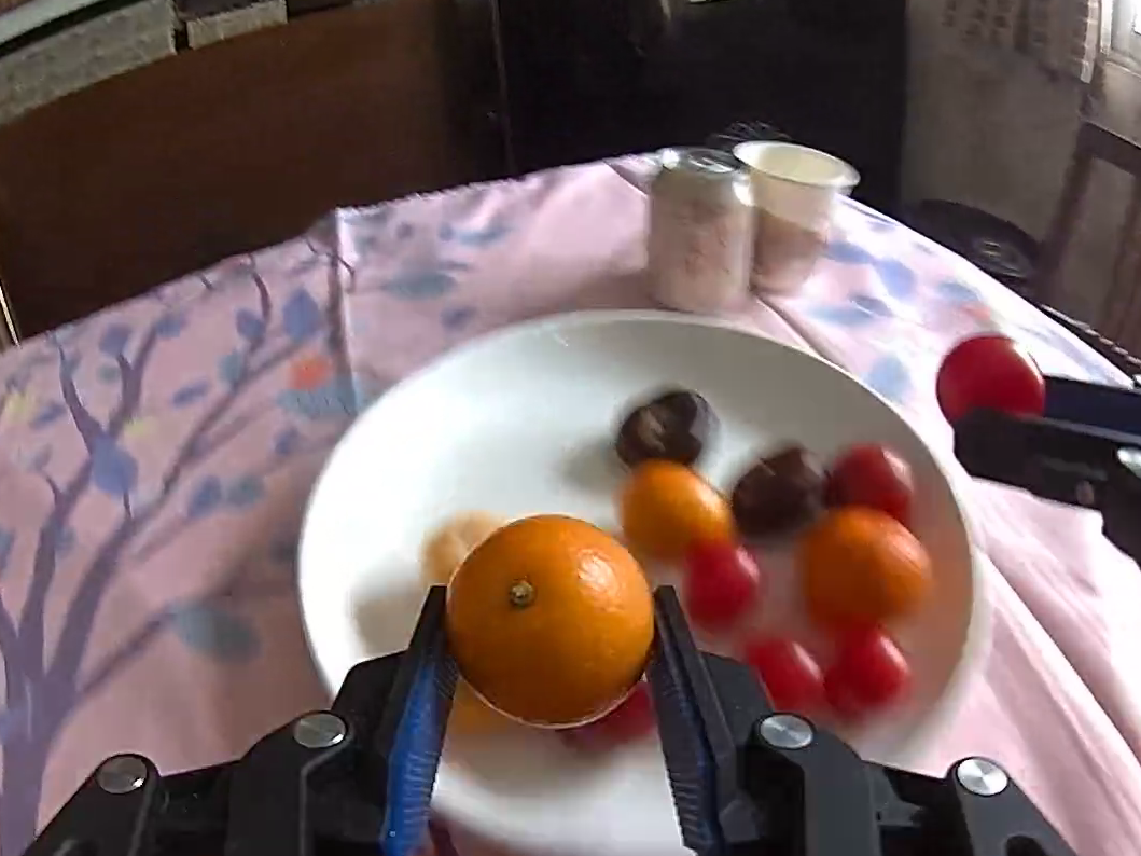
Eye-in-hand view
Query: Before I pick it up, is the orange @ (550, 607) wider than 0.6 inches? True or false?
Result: true
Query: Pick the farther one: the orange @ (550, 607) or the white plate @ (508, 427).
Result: The white plate is the more distant one.
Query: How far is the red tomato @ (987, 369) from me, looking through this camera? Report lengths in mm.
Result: Maybe 138 millimeters.
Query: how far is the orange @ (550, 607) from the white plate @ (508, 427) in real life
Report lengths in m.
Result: Best guess: 0.208 meters.
